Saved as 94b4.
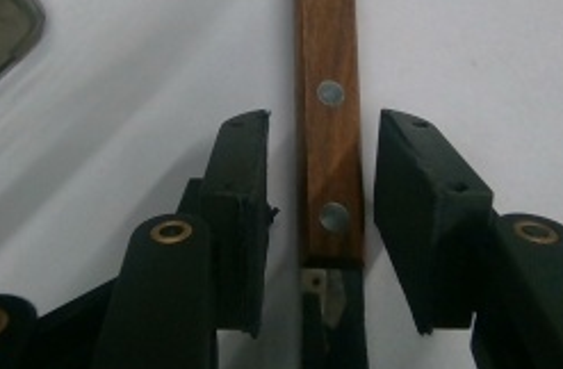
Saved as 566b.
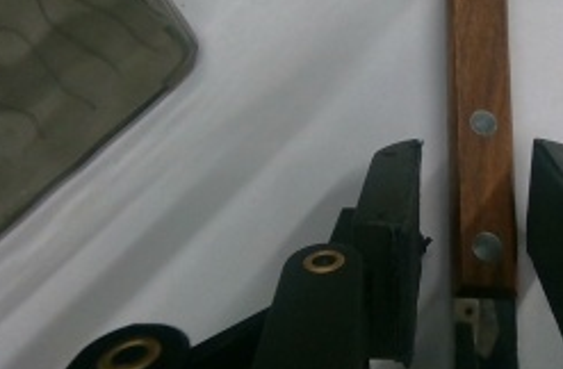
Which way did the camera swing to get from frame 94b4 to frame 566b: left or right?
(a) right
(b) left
b
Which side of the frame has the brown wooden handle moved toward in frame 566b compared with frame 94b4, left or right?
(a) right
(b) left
a
